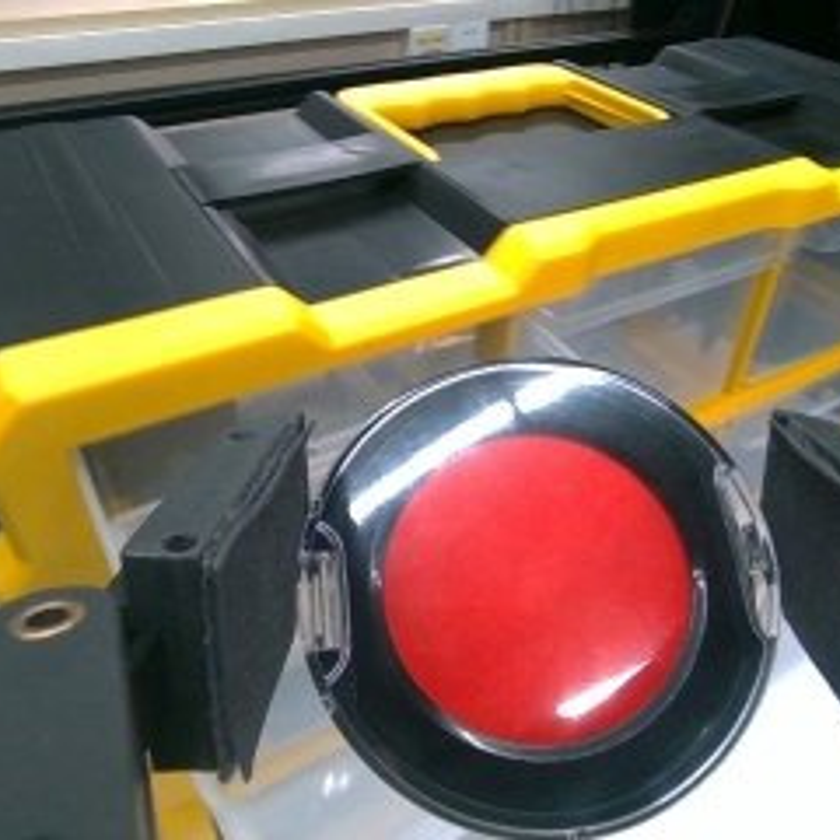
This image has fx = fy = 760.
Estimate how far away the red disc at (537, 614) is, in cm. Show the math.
True size ~ 3.3 cm
Opposite edges: (537, 435), (537, 747)
Size in pixels = 747 - 435 = 312 px
Depth = focal length * true size / size in pixels = 760 * 3.3 / 312 = 8.0 cm
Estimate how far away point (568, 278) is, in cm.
20.9
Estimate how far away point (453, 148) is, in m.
0.293
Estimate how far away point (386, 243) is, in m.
0.216
